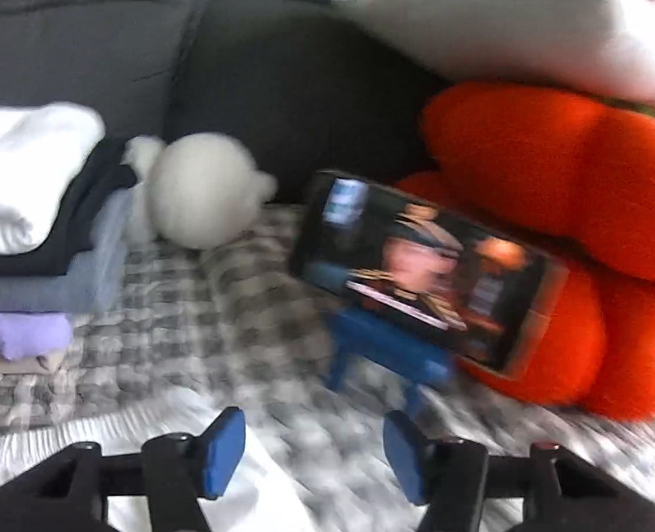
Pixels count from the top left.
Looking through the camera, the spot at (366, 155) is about 20.7 in away.
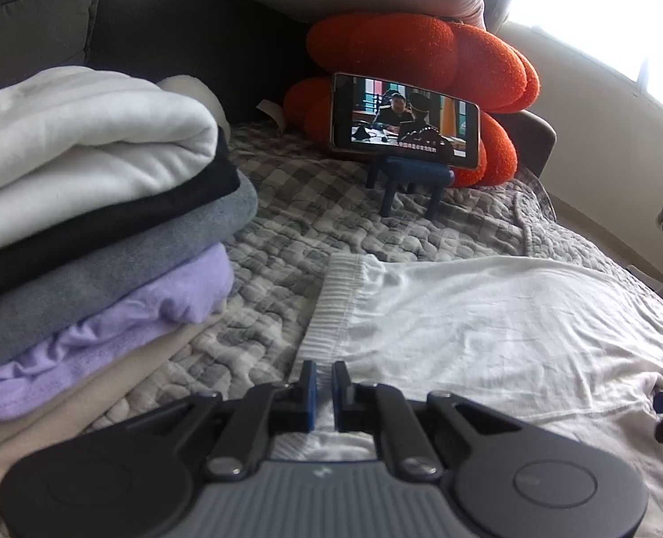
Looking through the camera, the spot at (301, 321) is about 7.9 in away.
